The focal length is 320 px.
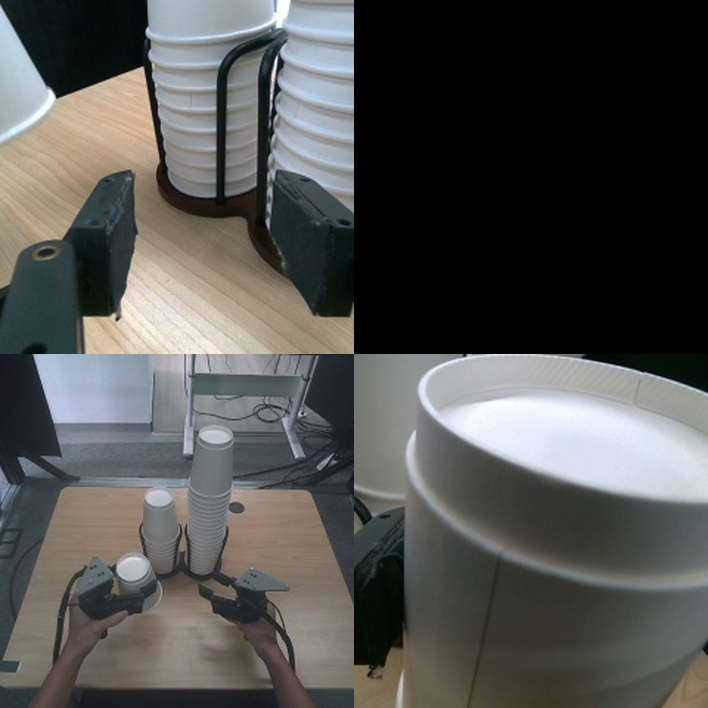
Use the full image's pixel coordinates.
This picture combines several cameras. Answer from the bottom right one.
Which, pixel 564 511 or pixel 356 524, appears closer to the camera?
pixel 564 511

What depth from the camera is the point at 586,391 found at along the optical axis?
0.097m

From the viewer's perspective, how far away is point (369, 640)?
0.240 feet

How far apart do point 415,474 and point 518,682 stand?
4.4cm

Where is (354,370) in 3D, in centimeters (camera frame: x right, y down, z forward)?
(-8.6, -7.8, 15.2)

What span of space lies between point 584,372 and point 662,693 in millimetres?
87

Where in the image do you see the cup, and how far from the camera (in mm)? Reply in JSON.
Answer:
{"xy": [588, 539], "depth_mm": 45}

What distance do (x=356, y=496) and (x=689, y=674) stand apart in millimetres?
287

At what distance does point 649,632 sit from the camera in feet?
0.183

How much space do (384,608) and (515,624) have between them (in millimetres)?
40

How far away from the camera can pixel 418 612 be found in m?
0.069

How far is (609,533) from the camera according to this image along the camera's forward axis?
0.045m

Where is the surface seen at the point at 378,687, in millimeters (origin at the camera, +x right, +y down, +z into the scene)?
(-108, 111, 220)

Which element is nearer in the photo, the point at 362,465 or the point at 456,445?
the point at 456,445

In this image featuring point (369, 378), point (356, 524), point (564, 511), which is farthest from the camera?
point (356, 524)

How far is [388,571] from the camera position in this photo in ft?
0.254

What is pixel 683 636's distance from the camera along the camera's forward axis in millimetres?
61

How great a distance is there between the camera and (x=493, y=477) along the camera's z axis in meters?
0.045
